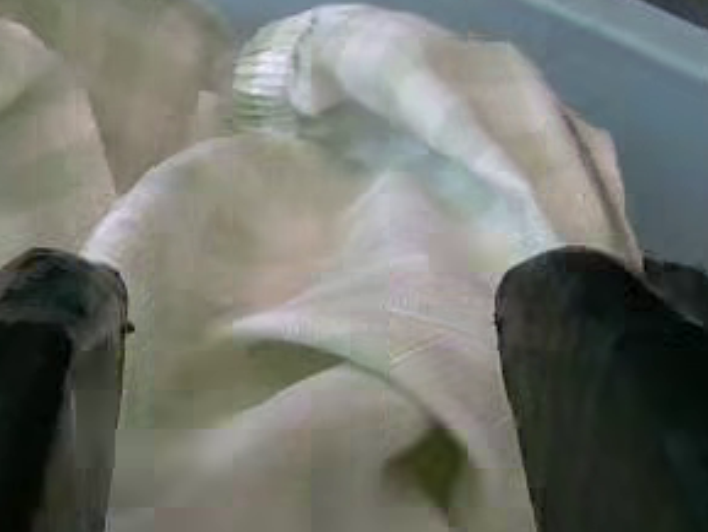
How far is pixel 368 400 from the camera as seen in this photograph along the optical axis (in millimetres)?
144

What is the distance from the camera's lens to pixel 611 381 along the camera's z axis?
81 millimetres

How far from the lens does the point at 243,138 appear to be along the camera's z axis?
0.651ft

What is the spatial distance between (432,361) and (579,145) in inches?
2.82

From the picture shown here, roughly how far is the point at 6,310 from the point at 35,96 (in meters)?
0.121

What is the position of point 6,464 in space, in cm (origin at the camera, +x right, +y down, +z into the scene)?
(-2.3, 1.3, 6.3)

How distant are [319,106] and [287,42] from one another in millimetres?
20

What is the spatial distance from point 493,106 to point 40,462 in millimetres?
151

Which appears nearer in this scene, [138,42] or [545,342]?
[545,342]

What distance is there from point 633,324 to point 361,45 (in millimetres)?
136

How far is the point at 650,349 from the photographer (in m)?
0.079

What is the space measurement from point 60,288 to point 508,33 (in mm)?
249

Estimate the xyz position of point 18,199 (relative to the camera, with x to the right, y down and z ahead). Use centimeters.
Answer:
(-6.5, -1.3, 18.4)

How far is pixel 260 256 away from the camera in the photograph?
0.571ft

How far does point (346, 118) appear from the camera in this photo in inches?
8.30

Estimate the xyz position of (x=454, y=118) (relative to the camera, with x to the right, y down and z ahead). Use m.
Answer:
(0.019, -0.029, 0.199)

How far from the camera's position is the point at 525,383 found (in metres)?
0.104

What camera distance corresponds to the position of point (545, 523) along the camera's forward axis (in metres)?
0.101

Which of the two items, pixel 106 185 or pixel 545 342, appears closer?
pixel 545 342

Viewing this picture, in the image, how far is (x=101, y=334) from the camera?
86mm
